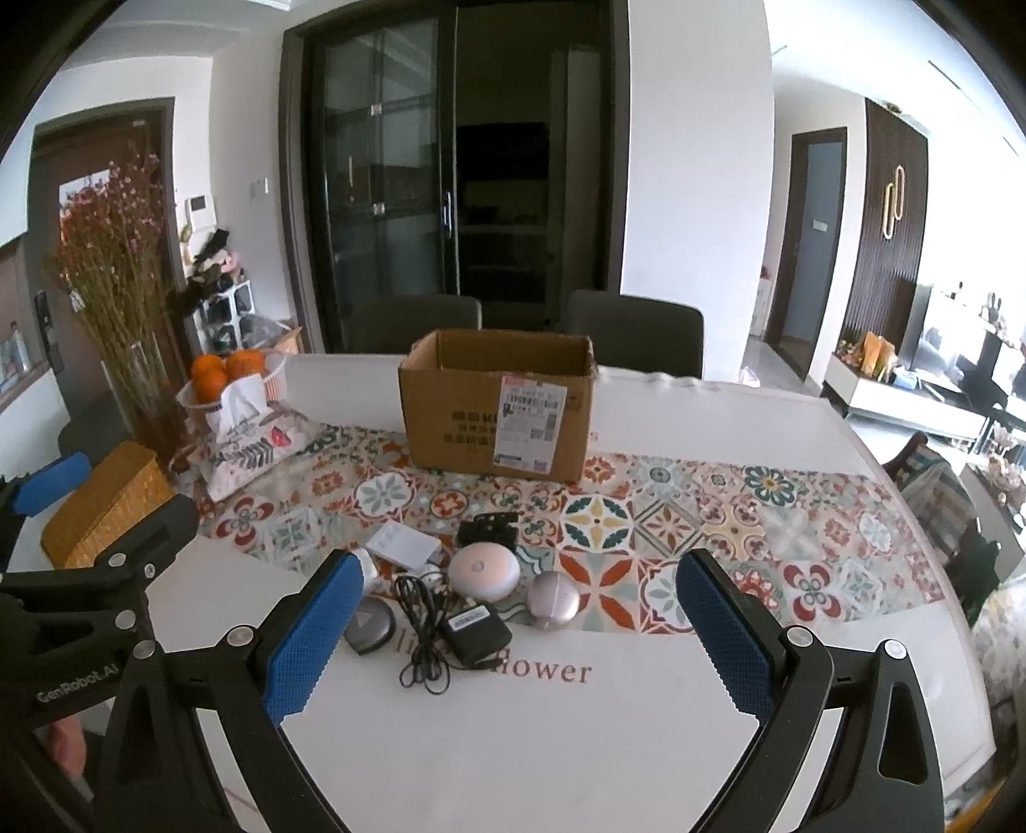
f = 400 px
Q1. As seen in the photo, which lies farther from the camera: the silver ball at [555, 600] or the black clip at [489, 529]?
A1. the black clip

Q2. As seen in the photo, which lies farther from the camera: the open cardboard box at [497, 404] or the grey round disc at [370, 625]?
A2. the open cardboard box

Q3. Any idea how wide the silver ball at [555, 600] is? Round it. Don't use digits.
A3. two inches

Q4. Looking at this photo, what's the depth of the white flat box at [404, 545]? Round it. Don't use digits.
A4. sixteen inches

